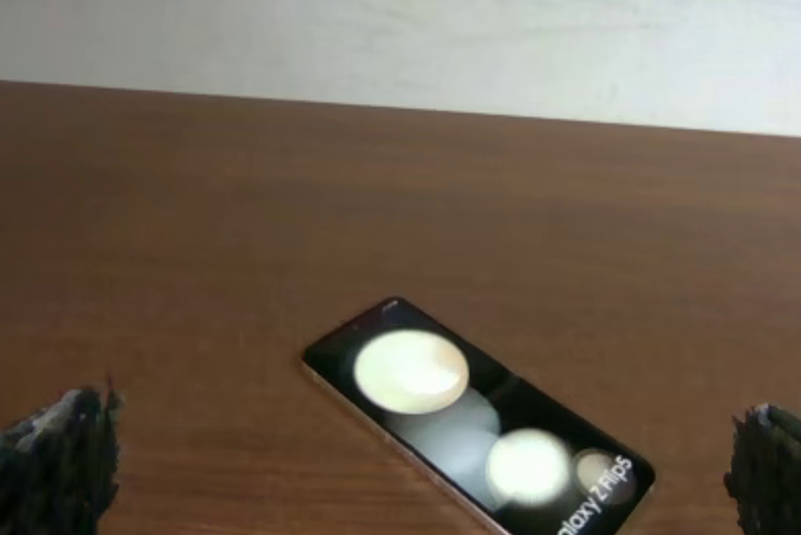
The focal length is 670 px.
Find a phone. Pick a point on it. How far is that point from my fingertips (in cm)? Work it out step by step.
Where the fingertips would meet: pixel (431, 437), depth ≈ 9.5 cm
Phone: pixel (547, 478), depth ≈ 28.3 cm
Ahead = object depth - fingertip depth = 28.3 - 9.5 = 18.8 cm
Right of the fingertips ≈ 4.8 cm
Down from the fingertips ≈ 8.4 cm
Straight-line distance = √(ahead² + right² + down²) = √(18.8² + 4.8² + 8.4²) = 21.1 cm
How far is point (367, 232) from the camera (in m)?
0.448
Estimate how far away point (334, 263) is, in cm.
41.6
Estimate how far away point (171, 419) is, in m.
0.305
